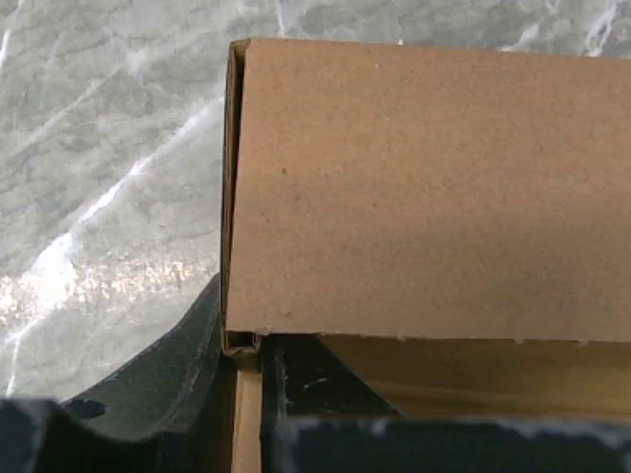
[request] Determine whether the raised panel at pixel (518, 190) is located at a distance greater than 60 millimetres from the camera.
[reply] yes
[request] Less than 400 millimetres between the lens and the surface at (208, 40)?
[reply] yes
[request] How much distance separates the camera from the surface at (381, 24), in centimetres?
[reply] approx. 20.3 centimetres
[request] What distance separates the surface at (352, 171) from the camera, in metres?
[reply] approx. 0.101 metres
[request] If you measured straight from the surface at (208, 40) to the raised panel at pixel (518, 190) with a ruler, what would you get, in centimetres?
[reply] approx. 12.8 centimetres
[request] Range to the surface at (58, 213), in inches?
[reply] approx. 7.4 inches
